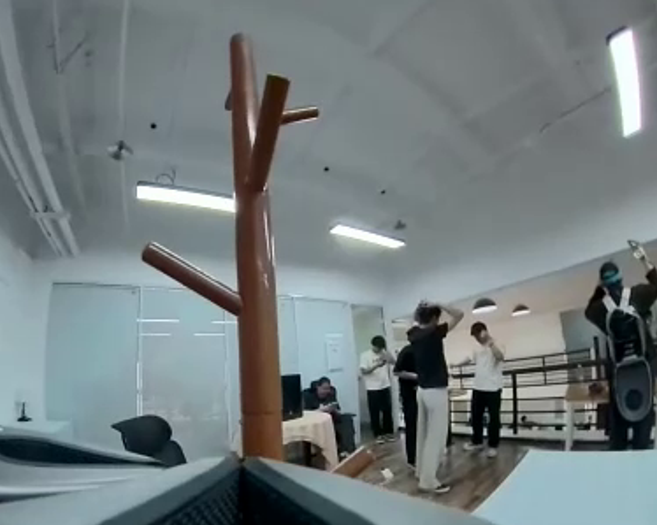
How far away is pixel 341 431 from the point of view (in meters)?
2.762

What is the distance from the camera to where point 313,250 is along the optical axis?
15.000 ft

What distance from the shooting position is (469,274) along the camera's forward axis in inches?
167.61

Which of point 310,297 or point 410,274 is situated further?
point 410,274

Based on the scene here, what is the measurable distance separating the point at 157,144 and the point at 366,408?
467.2 centimetres

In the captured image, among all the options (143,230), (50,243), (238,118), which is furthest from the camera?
(143,230)

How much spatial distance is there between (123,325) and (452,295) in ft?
15.522

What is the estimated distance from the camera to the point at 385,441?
3621 mm

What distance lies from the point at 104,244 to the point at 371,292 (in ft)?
14.022

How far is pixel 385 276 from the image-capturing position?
215.48 inches

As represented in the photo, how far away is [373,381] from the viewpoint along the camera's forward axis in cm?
406.8

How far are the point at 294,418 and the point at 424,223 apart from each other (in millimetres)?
3920

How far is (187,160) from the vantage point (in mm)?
2737

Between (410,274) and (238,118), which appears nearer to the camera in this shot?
(238,118)

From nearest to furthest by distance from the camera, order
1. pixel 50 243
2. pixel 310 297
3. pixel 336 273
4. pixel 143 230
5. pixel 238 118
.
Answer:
pixel 238 118 < pixel 50 243 < pixel 143 230 < pixel 310 297 < pixel 336 273

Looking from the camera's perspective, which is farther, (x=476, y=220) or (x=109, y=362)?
(x=476, y=220)

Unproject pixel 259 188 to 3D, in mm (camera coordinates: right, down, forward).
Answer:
(-57, -65, 226)

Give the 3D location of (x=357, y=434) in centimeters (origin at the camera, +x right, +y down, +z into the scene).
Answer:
(56.5, 249.2, 353.0)

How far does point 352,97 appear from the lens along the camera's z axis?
102.34 inches

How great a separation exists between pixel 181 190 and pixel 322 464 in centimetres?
299.8

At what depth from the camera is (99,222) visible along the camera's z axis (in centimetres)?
244.8

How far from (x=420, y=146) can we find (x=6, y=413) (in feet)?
17.545

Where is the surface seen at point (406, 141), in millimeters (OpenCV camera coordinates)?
(960, -1436, 3264)
